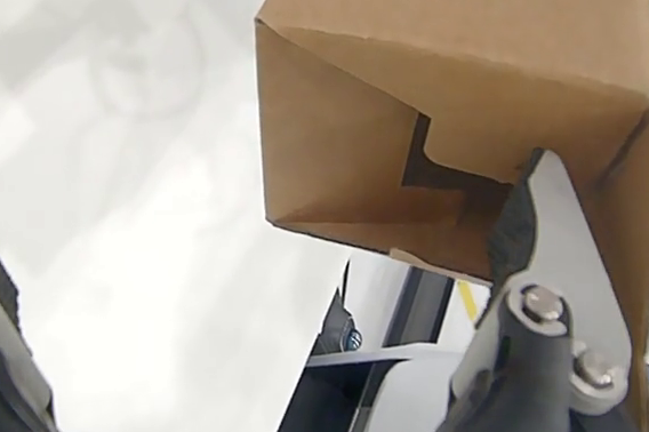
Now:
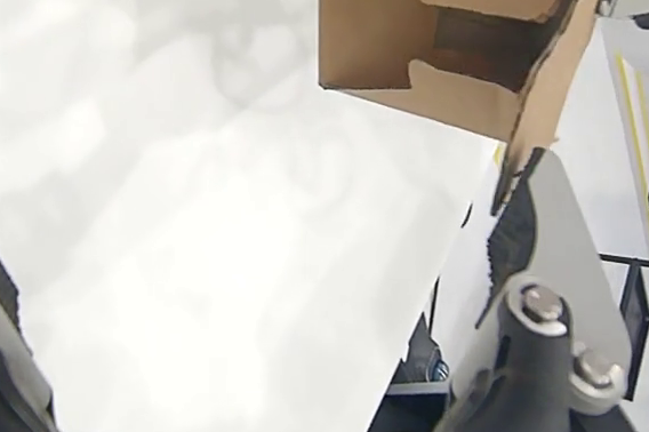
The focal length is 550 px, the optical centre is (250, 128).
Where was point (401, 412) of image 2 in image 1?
[321, 383]
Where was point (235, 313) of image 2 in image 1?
[146, 308]
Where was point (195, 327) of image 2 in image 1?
[102, 326]
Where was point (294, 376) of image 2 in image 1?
[209, 365]
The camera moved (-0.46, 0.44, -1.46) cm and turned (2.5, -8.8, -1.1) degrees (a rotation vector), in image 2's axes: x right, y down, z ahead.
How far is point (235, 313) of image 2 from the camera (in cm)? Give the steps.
In image 1: (146, 308)
Lens distortion: small
Without the rotation = (146, 308) rotated by (-2.5, 8.8, 1.1) degrees = (227, 330)
Disparity in y = 330 - 313 = 17 px
Pixels from centre = 330 - 128 = 202 px
Depth = (focal length × move down - pixels from centre × move ahead) / disparity = (550 × 0.44 - 202 × (-1.46)) / 17 = (242 - (-294.92)) / 17 = 536.92 / 17 = 31.6 cm
